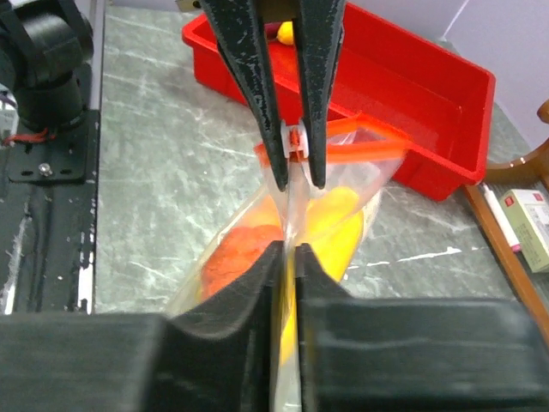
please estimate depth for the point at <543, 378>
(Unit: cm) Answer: I'd estimate 2.8 cm.
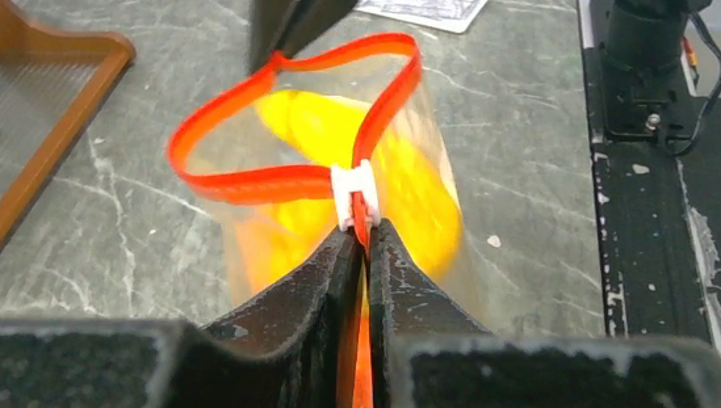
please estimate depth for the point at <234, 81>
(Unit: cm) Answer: I'd estimate 56.9 cm.
